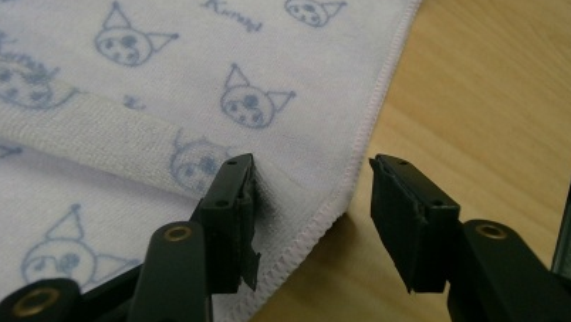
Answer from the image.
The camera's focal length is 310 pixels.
[request] Which is farther away in this picture, the spot at pixel (294,131) or the spot at pixel (114,125)?
[reply] the spot at pixel (294,131)
[request] the depth at the spot at pixel (156,168)? I need it in centimetres. Roughly is fine.
[reply] 10cm
[request] In terms of depth, which comes first from the camera: the spot at pixel (442,173) or the spot at pixel (191,134)?
[reply] the spot at pixel (191,134)
[request] For this image, determine the depth of the spot at pixel (27,281). I need it in centimetres. Roughly is fine.
[reply] 8cm
[request] Please compute the straight-line distance between the spot at pixel (442,173) and the spot at pixel (191,134). I need it in centimetres. Roughly is fine.
[reply] 11cm
[request] How far away does the spot at pixel (168,84) sit from the point where this was shot? I need it in centimetres. Roughly is fine.
[reply] 11cm
